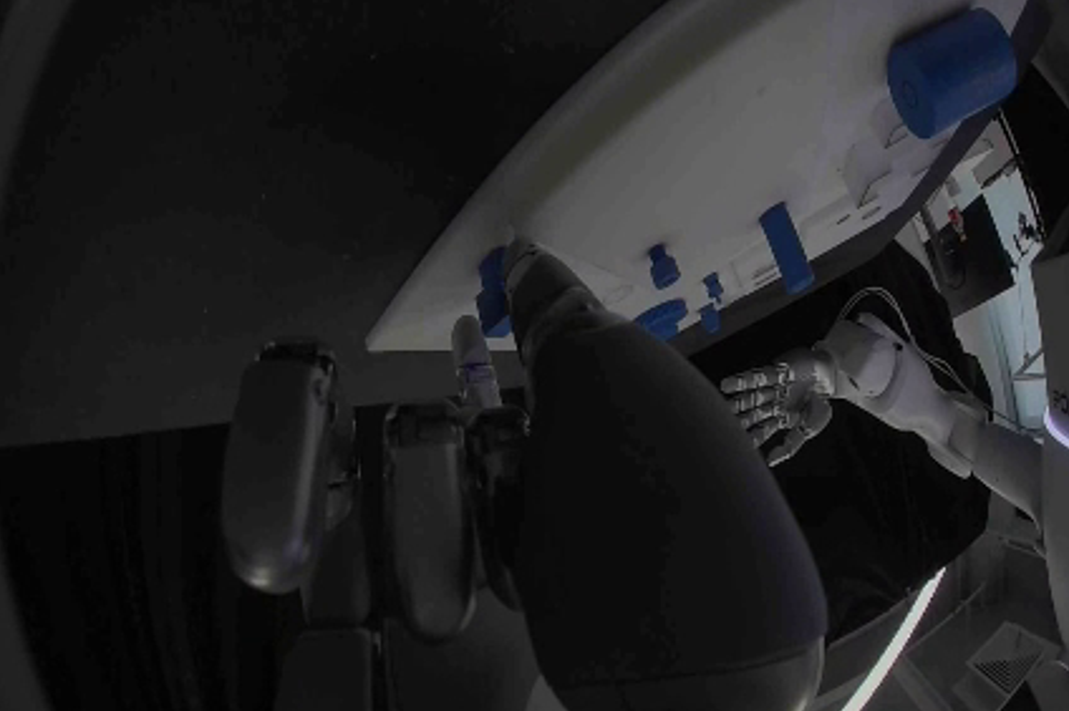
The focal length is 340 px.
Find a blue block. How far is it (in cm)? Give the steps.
Location: (785, 243)
Edge pixels: (771, 209), (803, 289)
Size in the image = sqrt((803 - 771)^2 + (289 - 209)^2) = 86 px
Real size ≈ 3.8 cm
Distance = focal length * real size / size in the image = 340 * 3.8 / 86 = 15.0 cm
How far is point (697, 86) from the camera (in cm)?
7.8
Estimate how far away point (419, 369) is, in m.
0.230
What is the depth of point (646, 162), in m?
0.102
